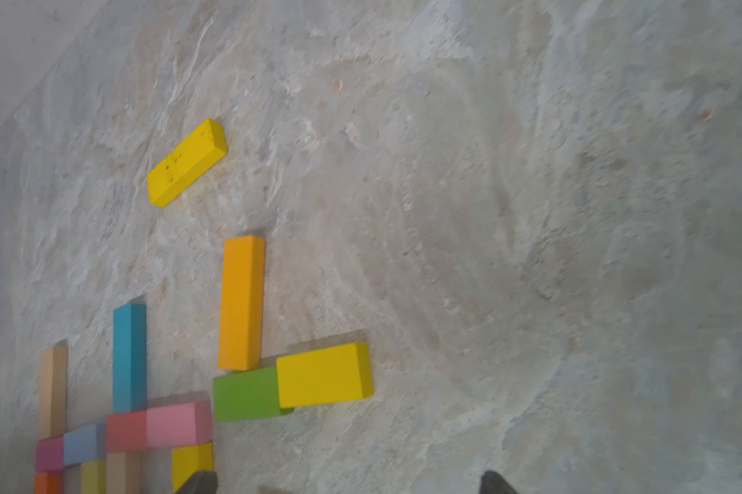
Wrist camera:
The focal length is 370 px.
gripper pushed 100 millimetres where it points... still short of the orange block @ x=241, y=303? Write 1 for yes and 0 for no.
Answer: 1
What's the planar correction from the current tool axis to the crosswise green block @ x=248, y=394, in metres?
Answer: 0.066 metres left, 0.091 metres down.
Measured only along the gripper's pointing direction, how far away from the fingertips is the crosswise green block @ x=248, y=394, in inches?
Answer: Around 5.0 inches.
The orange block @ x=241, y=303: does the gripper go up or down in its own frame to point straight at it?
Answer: Down.
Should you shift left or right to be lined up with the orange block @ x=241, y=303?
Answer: Left.
